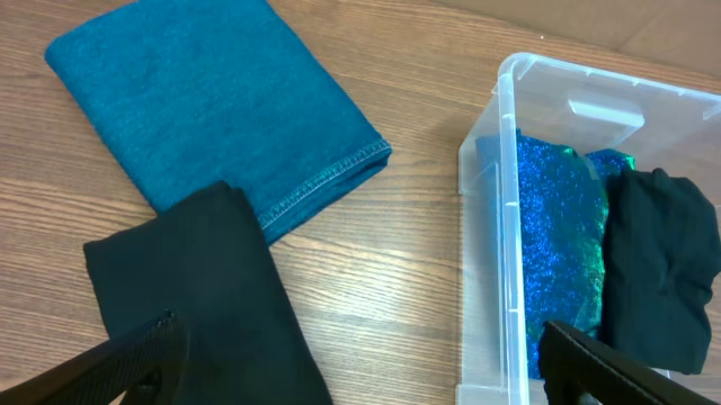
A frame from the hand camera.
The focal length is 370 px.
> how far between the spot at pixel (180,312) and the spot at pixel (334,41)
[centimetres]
36.9 centimetres
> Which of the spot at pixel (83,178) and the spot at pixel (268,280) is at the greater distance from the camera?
the spot at pixel (83,178)
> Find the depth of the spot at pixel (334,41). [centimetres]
47.5 centimetres
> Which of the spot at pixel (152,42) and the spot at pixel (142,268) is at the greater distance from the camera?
the spot at pixel (152,42)
